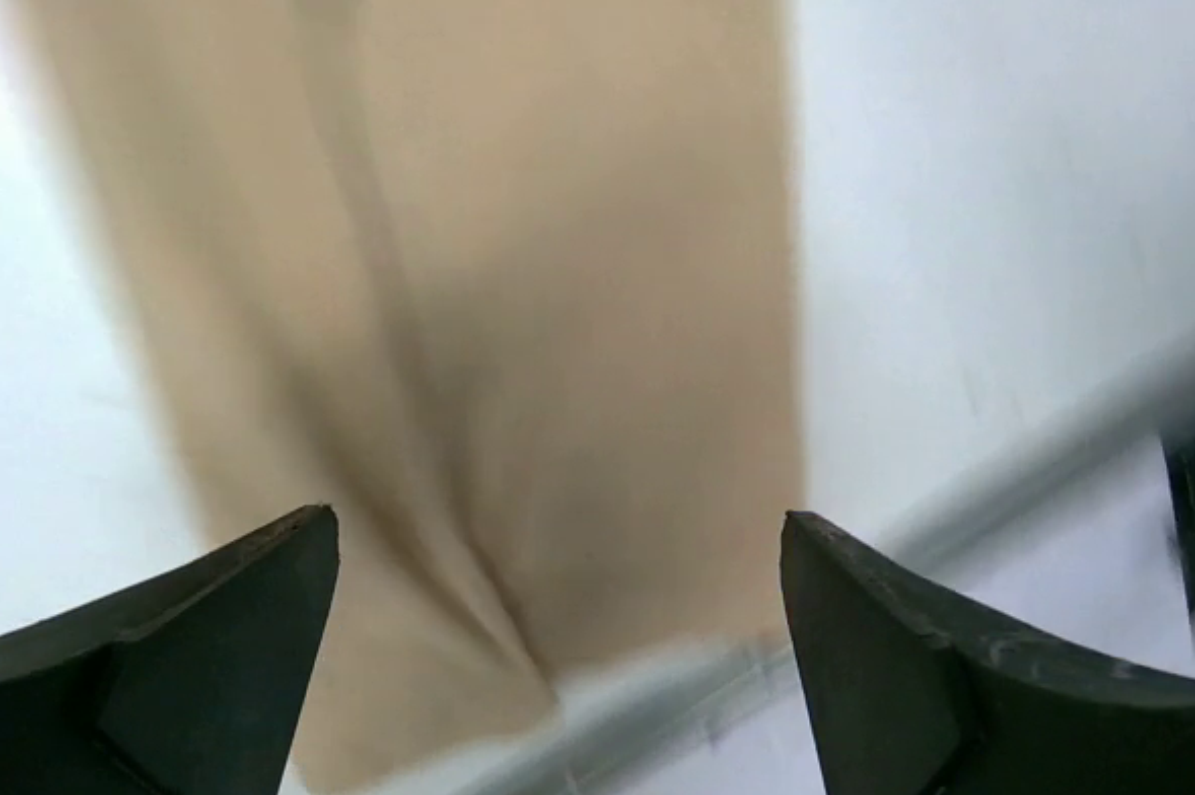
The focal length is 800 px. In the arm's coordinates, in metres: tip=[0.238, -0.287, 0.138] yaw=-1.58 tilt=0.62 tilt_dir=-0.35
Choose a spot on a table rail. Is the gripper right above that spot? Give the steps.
Table rail: pixel (1003, 491)
Going straight down, the gripper lands at: (484, 378)
Error right in the image ≈ 0.210 m
Error up in the image ≈ -0.059 m
Image right, in the arm's axes = (cos(yaw), sin(yaw)) = (cos(-1.58), sin(-1.58)) = (-0.009, -1.000)
Image up, in the arm's axes = (-sin(yaw), cos(yaw)) = (1.000, -0.009)
Move = error right × image right + error up × image up = 0.210 × (-0.009, -1.000) + (-0.059) × (1.000, -0.009) = (-0.061, -0.209) m
Goal = tip + move = (0.238, -0.287) + (-0.061, -0.209) = (0.177, -0.496) m
Length of the move = √((-0.061)² + (-0.209)²) = 0.218 m
Lined up (within 0.02 m)? 0.218 ≥ 0.02, so no
